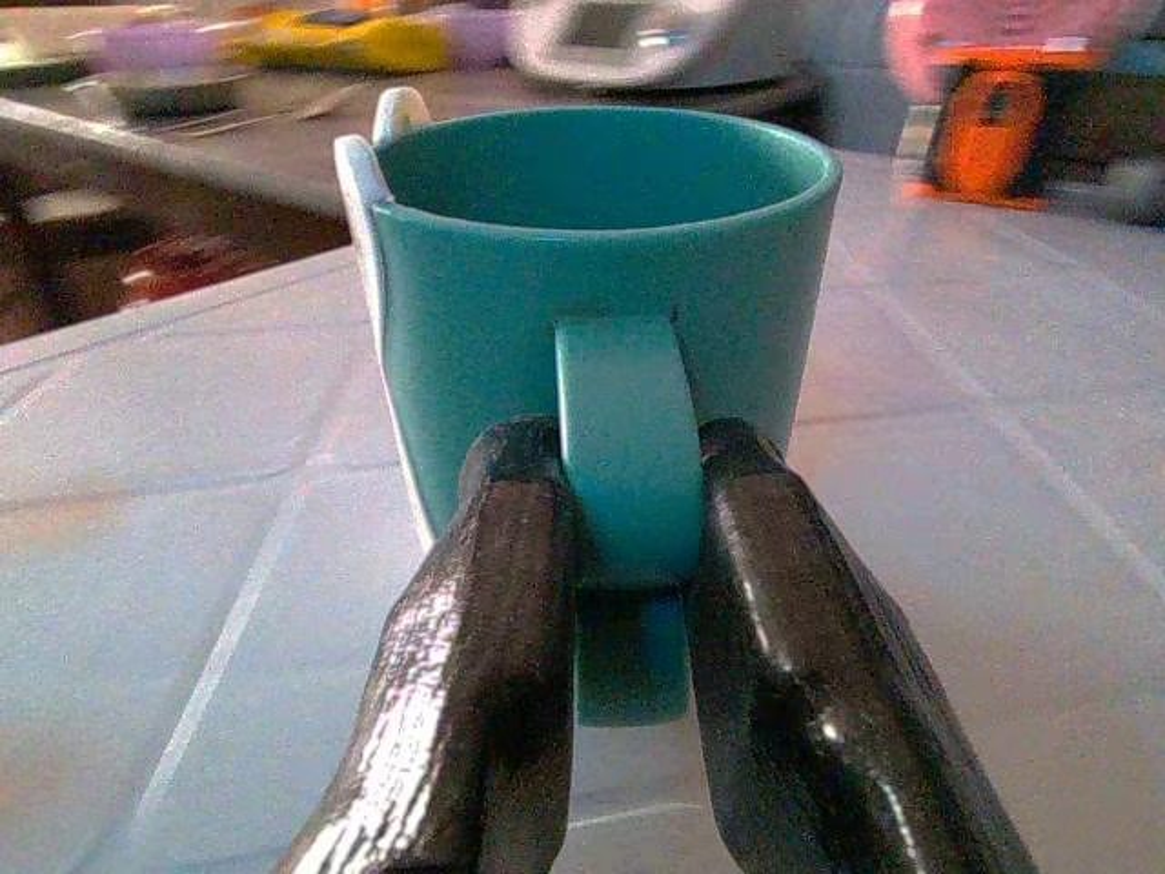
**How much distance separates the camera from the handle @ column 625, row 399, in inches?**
3.3 inches

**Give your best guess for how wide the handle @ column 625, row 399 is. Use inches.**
0.6 inches

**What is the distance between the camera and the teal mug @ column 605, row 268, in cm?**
9.0 centimeters

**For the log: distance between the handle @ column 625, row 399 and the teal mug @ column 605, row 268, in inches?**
0.7 inches

